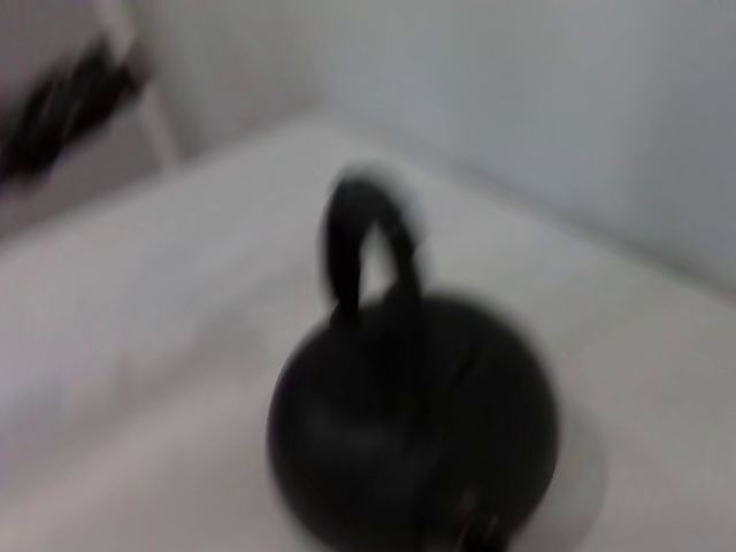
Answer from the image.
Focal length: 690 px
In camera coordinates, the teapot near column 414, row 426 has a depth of 9.8 in.
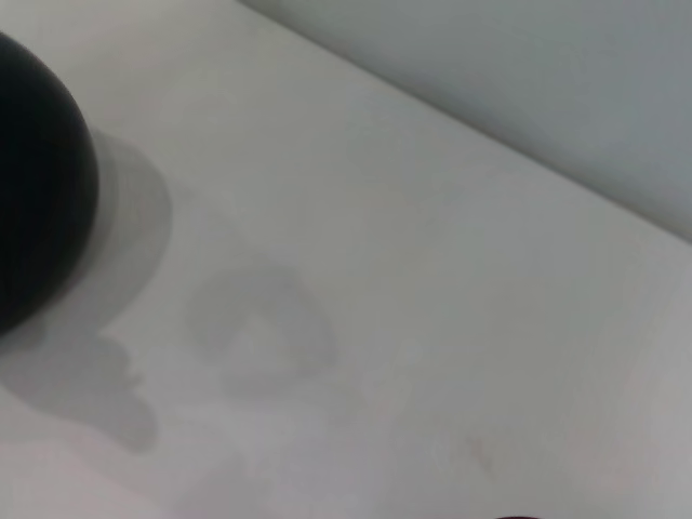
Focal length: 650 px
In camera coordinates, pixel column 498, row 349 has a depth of 9.2 in.
